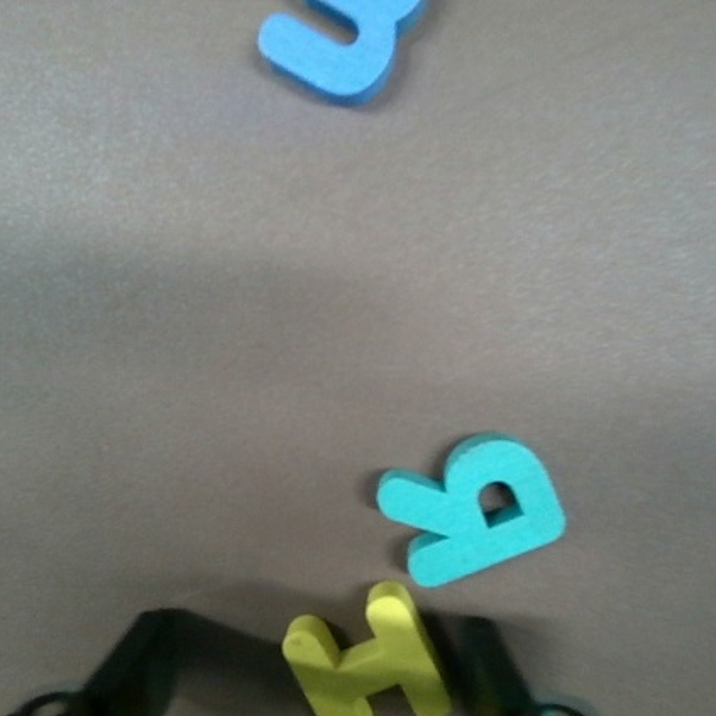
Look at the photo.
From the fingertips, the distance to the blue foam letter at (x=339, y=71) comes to 13 cm.
